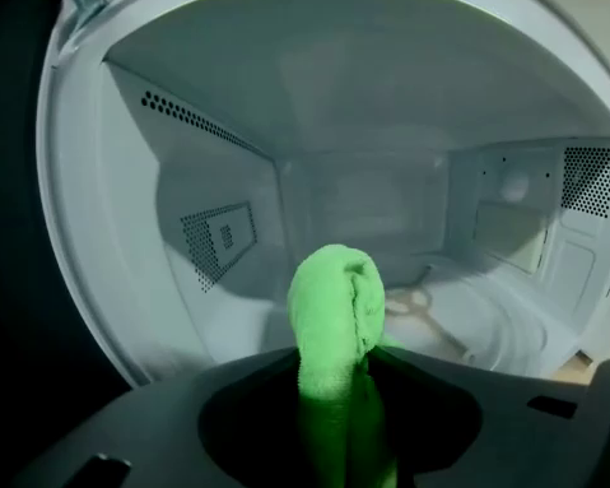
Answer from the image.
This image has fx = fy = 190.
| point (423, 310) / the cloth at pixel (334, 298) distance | 146 mm |
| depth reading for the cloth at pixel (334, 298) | 79 mm |
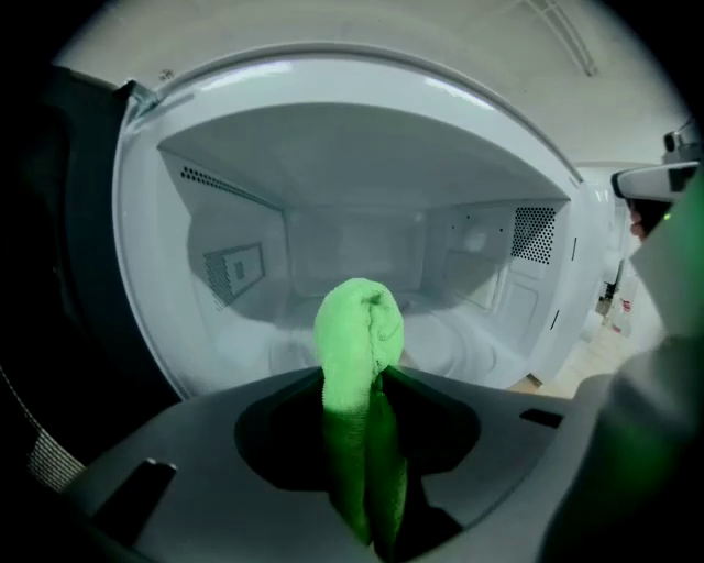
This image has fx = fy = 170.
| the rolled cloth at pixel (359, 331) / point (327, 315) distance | 21 mm |
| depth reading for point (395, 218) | 302 mm |
